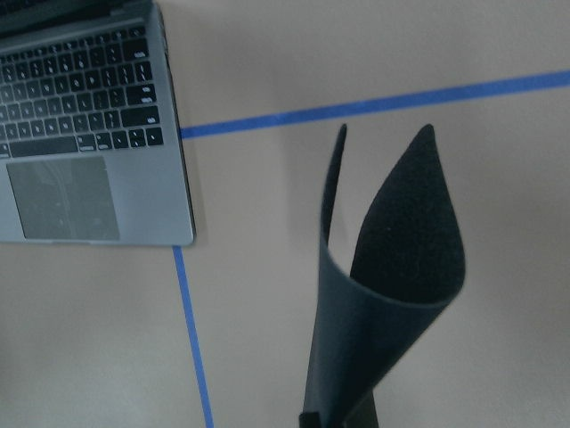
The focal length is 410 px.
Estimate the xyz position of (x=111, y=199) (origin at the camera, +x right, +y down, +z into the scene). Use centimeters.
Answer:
(-17.2, -1.3, 40.7)

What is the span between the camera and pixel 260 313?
0.390 m

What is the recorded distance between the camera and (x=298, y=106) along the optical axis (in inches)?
12.95

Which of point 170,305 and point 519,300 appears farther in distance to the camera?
point 170,305

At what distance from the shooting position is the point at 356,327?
10.0 cm

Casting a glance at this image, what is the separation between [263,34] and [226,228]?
0.169 meters

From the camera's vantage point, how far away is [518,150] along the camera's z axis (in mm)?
285

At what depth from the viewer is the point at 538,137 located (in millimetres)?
280

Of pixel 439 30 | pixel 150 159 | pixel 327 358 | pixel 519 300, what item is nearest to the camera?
pixel 327 358

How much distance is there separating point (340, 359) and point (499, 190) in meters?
0.241

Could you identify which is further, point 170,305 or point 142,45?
point 170,305

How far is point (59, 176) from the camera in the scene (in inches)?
16.62

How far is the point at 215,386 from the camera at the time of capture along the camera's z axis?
0.431 m

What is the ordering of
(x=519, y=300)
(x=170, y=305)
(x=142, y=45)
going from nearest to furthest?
(x=519, y=300)
(x=142, y=45)
(x=170, y=305)

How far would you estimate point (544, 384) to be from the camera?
0.319 meters

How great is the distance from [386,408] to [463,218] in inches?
7.37

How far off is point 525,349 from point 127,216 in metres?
0.368

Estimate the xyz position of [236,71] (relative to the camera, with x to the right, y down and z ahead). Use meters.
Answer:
(-0.040, -0.116, 0.339)

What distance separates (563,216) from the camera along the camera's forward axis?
0.286 m

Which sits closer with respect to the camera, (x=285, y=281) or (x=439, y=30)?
(x=439, y=30)

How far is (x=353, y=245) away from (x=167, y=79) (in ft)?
0.700

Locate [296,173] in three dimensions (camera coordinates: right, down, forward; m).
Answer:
(0.009, -0.033, 0.344)

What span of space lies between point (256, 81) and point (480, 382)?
306 millimetres
